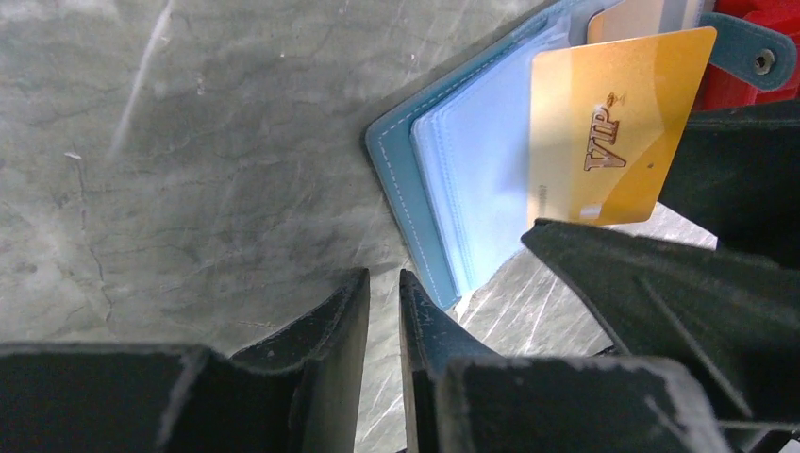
What's the lateral misalignment of the blue strap relative to the jaws? No need to be exact.

right 5 inches

Is the blue strap beyond where the jaws end up after a 5 inches advance along their pointing direction? (Y/N)

N

